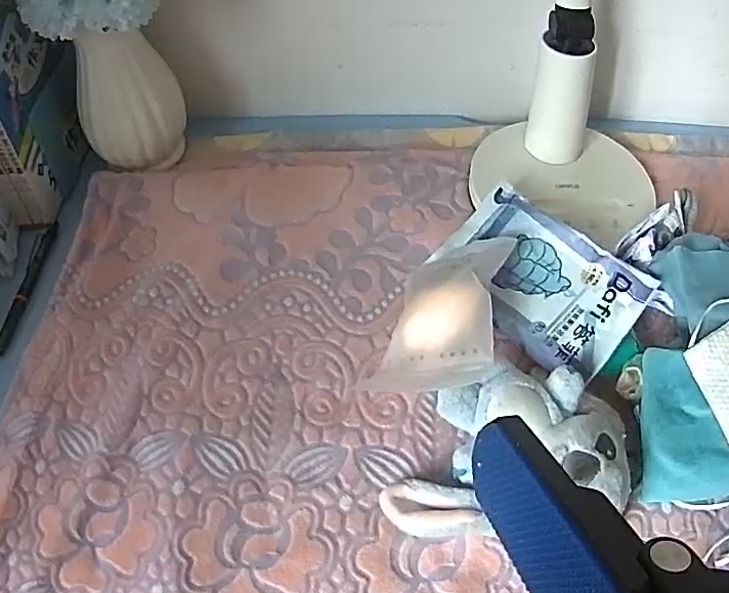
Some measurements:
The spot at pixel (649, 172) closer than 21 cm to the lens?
no

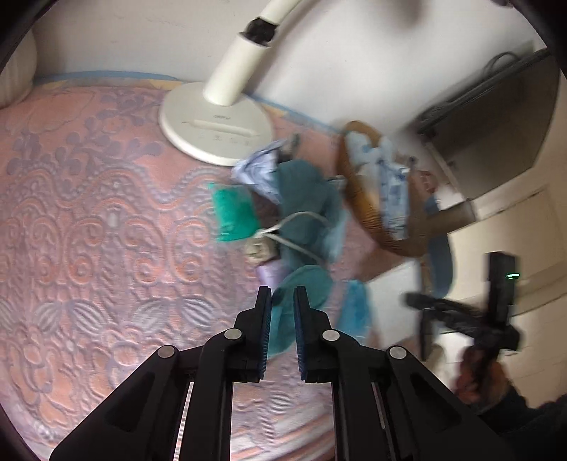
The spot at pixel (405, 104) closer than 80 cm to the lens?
yes

